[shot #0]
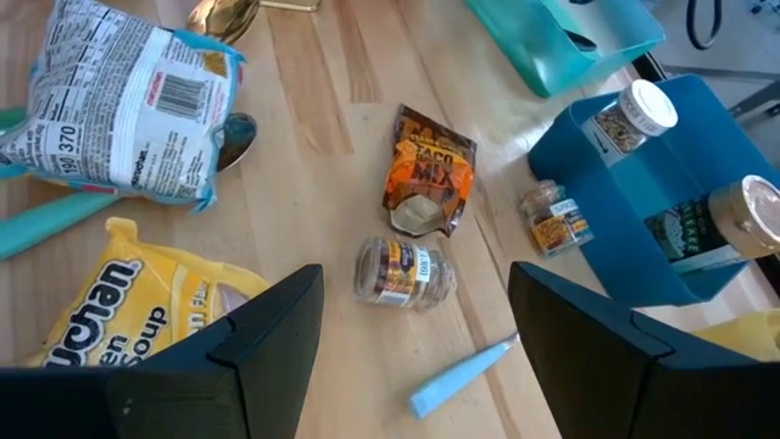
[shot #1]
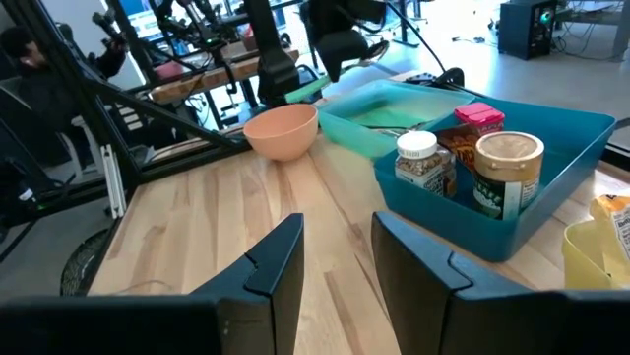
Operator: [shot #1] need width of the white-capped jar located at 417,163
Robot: 7.0cm
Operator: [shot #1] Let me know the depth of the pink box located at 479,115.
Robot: 43.6cm
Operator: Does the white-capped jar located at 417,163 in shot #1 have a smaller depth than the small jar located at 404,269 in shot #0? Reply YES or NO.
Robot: NO
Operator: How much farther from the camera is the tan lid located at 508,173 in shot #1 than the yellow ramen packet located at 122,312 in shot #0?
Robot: 12.4cm
